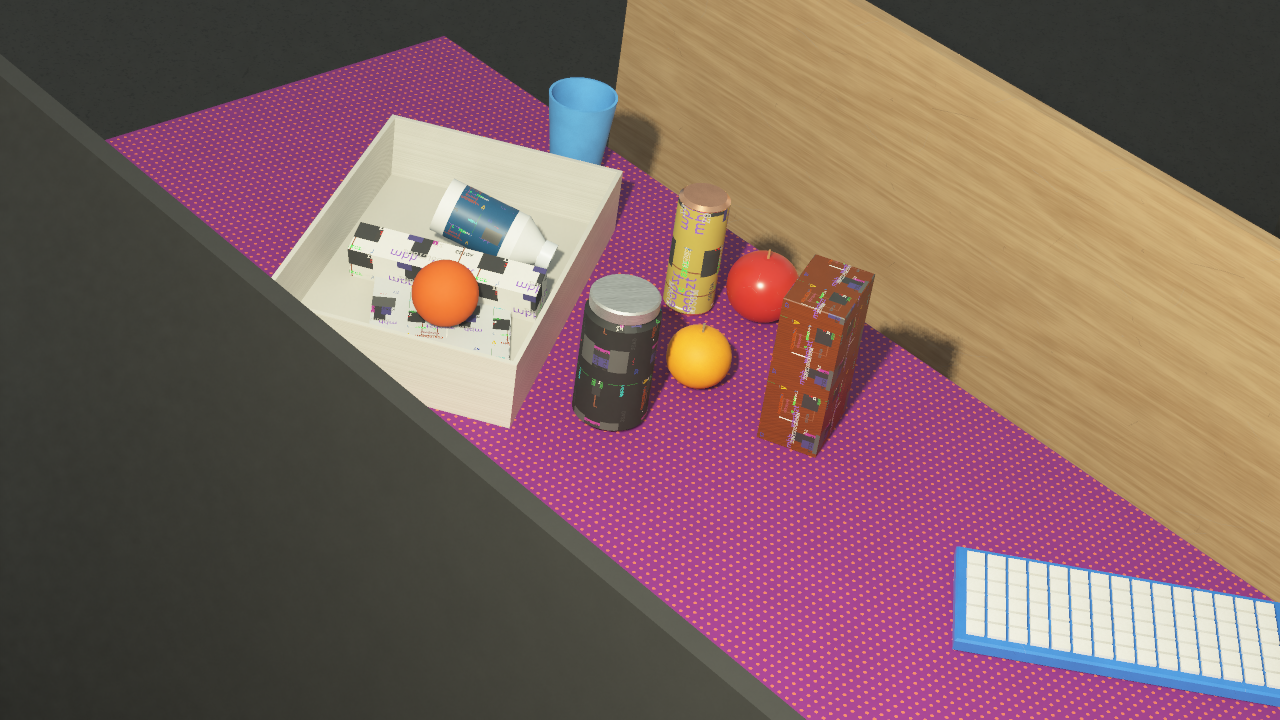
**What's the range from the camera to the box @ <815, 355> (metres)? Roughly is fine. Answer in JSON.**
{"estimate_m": 2.2}

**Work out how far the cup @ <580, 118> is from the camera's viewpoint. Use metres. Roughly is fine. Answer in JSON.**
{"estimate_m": 2.5}

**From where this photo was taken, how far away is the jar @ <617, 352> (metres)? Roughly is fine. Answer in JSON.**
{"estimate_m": 2.2}

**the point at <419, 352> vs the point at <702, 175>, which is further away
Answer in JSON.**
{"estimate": "point at <702, 175>"}

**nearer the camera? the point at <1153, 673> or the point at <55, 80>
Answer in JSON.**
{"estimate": "point at <1153, 673>"}

